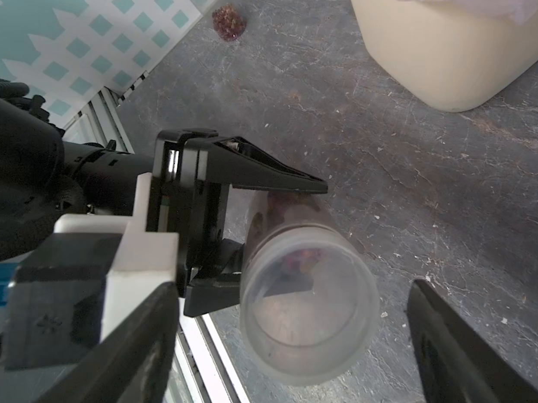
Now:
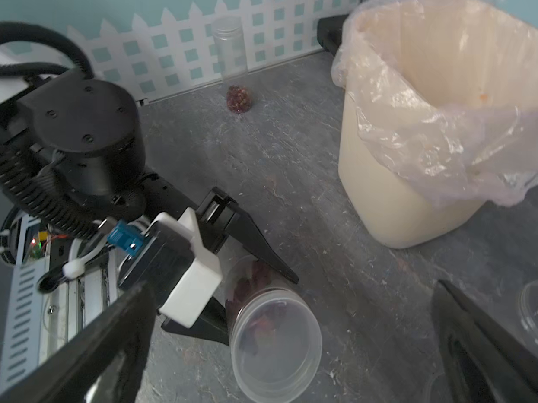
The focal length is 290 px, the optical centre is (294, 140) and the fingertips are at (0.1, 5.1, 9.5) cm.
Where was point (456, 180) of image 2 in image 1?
out of view
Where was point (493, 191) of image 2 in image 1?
out of view
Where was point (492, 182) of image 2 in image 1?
out of view
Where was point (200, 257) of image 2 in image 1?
[120, 262]
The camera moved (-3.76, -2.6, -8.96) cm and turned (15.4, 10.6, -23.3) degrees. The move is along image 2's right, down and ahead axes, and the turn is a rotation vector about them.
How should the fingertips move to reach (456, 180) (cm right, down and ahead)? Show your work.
Match in image 1: out of view, so can't triangulate
Depth ≈ 23.1 cm
Right of the camera ≈ 13.0 cm
Down from the camera ≈ 3.0 cm
From the fingertips = (right, down, depth) - fingertips = (13.0, 3.0, 23.1) - (0.1, 5.1, 9.5) = (12.9, -2.1, 13.6) cm
Would the fingertips close on that exact spot? no
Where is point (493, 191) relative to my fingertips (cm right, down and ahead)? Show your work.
Match in image 1: out of view, so can't triangulate
Depth ≈ 26.5 cm
Right of the camera ≈ 18.2 cm
Down from the camera ≈ 4.5 cm
From the fingertips = (right, down, depth) - fingertips = (18.2, 4.5, 26.5) - (0.1, 5.1, 9.5) = (18.1, -0.6, 17.0) cm
Would the fingertips close on that exact spot? no
